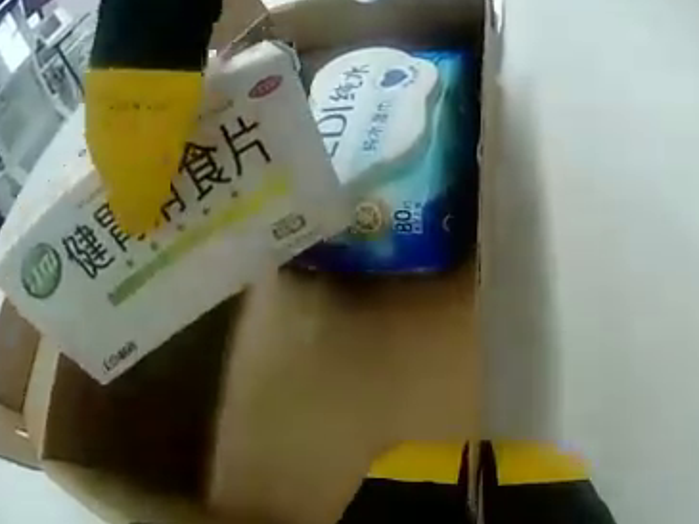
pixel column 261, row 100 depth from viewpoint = 102 millimeters.
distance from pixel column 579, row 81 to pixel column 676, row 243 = 149 millimeters.
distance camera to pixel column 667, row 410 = 119 millimeters.
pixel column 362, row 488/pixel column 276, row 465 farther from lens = Pixel column 276, row 465.
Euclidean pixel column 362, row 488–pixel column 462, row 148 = 147 millimeters.
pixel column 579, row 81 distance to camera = 235 millimeters.
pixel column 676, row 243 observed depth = 152 millimeters.
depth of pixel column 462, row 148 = 174 millimeters.
